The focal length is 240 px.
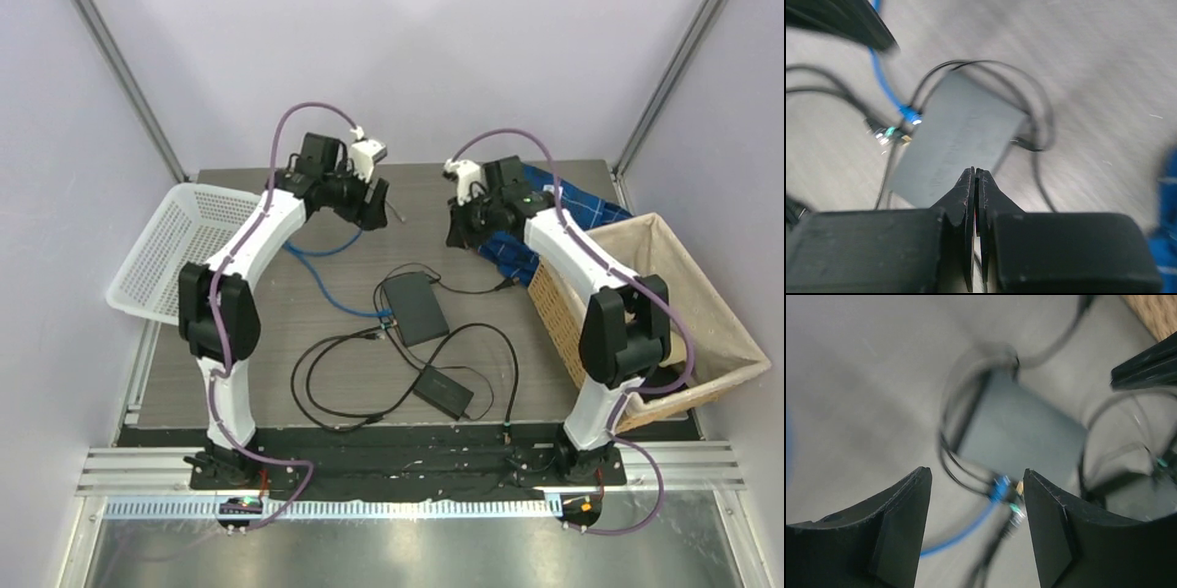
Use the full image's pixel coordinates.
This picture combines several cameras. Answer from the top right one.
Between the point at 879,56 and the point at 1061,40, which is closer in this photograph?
the point at 1061,40

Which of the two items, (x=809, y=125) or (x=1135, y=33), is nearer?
(x=1135, y=33)

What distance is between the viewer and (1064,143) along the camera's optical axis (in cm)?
25.8

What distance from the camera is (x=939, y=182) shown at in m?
0.270

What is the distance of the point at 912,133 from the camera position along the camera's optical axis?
298mm

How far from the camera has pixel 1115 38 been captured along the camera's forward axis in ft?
0.773

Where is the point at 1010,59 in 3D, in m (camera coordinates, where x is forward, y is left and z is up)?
(0.261, -0.031, 0.096)

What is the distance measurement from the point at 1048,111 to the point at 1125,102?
0.249ft

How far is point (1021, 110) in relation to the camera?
265 millimetres

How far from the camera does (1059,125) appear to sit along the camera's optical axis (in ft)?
0.845

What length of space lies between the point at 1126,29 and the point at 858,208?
1.266 ft

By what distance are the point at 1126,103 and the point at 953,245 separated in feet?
0.828

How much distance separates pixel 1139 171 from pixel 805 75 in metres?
0.431

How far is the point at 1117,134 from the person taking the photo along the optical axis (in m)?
0.245

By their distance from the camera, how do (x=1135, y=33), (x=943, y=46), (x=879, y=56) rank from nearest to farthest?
(x=1135, y=33)
(x=943, y=46)
(x=879, y=56)

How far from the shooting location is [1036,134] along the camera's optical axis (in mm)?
264

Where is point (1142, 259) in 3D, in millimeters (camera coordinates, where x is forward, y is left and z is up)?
(31, -21, -15)
